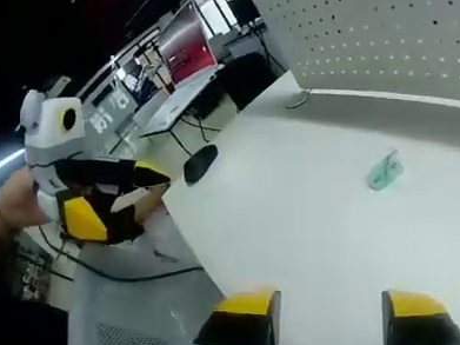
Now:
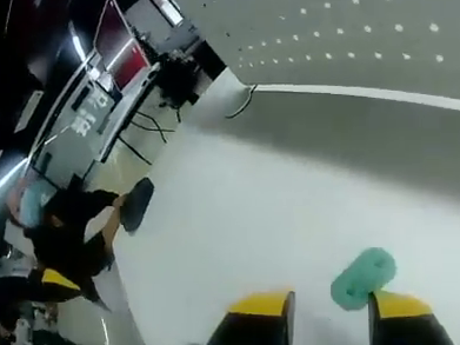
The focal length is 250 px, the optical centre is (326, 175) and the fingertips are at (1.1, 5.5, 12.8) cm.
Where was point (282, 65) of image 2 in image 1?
[338, 75]
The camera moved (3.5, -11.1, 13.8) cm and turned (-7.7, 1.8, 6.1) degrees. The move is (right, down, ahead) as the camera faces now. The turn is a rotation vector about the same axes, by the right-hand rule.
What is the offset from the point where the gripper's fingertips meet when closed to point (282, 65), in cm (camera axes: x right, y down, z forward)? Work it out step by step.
Same point in image 1: (338, 75)
Lens distortion: too large to triangulate
Depth ≈ 25.8 cm
Right of the camera ≈ -4.9 cm
Down from the camera ≈ -12.3 cm
From the fingertips = (right, down, depth) - fingertips = (-4.9, -12.3, 25.8) - (1.1, 5.5, 12.8) = (-6.0, -17.8, 13.0) cm
Between the fingers? no
